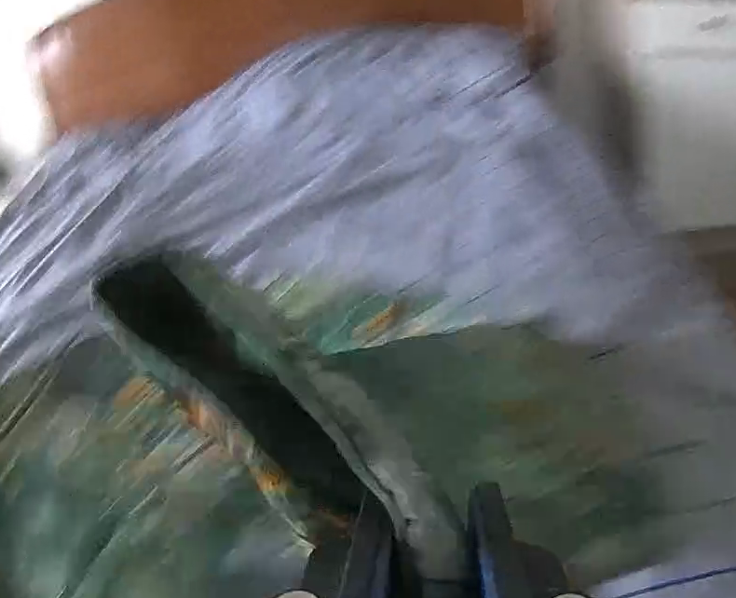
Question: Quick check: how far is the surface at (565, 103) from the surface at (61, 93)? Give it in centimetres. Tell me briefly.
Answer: Approximately 183 cm.

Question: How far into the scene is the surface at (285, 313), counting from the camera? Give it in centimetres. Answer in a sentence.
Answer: The surface at (285, 313) sits about 54 cm away.

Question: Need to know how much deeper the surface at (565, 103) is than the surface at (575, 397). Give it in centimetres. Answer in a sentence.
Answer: Depth difference is 149 cm.

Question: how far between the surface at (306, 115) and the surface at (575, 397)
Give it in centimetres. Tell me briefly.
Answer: Estimated: 116 cm.

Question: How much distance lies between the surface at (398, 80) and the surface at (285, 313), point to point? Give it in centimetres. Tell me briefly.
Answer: About 98 cm, straight-line.

